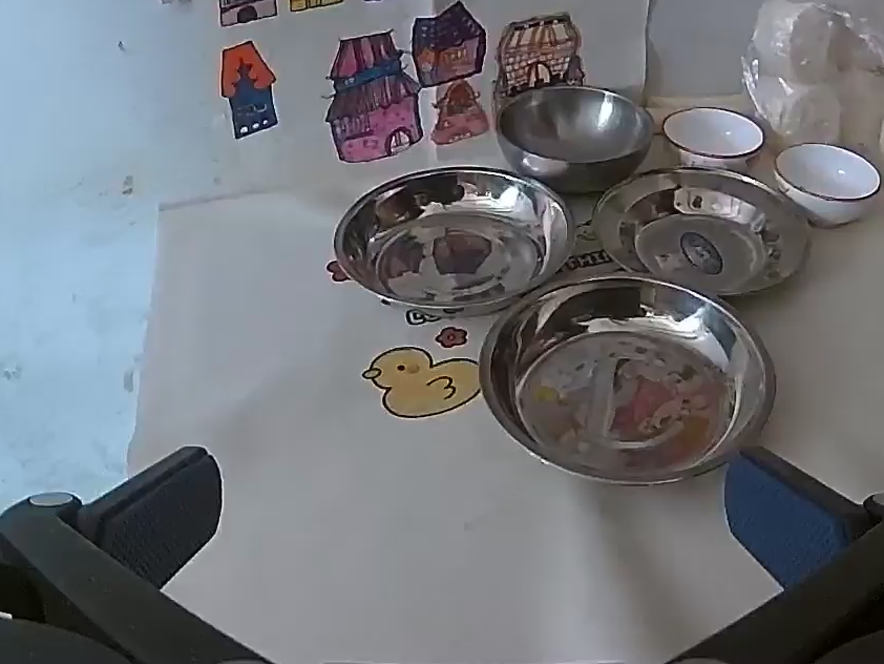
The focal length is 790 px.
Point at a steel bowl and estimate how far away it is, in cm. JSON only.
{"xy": [575, 138], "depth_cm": 65.4}
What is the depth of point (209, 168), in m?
0.65
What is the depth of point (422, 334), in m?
0.52
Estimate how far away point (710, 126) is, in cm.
67.0
